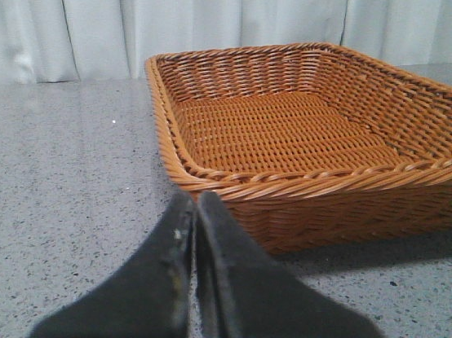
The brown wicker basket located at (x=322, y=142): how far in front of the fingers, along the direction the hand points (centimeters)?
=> 24.0 cm
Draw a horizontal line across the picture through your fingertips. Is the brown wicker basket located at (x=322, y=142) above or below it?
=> above
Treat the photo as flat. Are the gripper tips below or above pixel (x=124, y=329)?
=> above
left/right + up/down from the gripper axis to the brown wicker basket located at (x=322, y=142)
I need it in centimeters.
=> 12.3 cm right, 7.1 cm down
